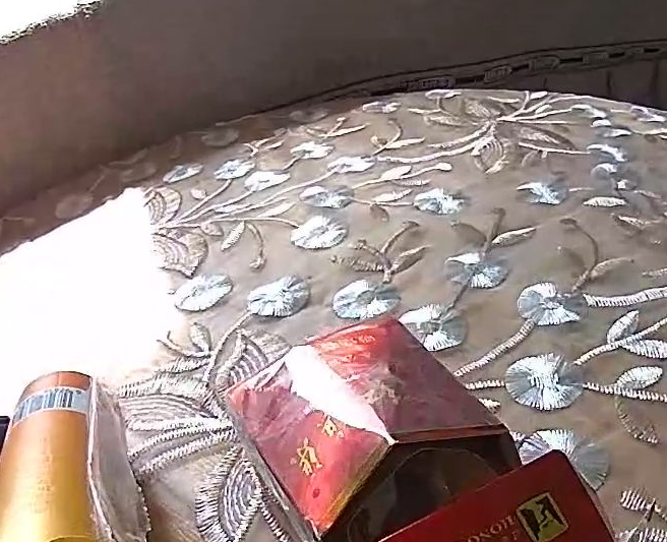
(1) From the cup near (47, 528), how far is the spot at pixel (578, 513)?
Solution: around 11.0 centimetres
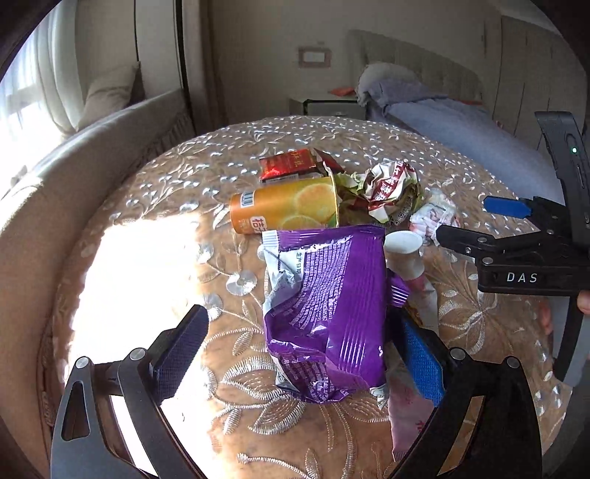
(2) From the red packet near (291, 166), how far is the orange cup near (284, 210)?
Solution: around 8.2 centimetres
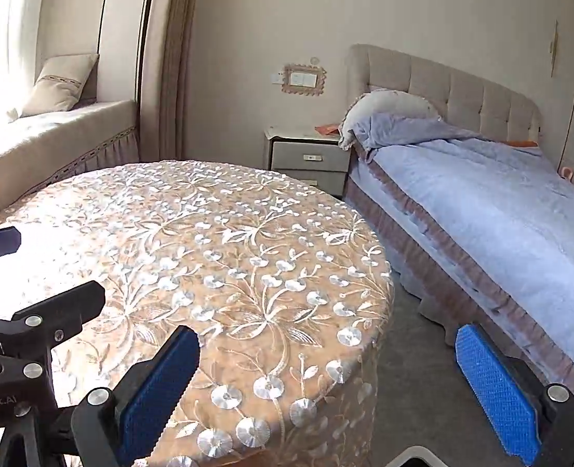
(3) From the spot at pixel (322, 208), how far is the bed near (536, 243)?
Solution: around 59.6 centimetres
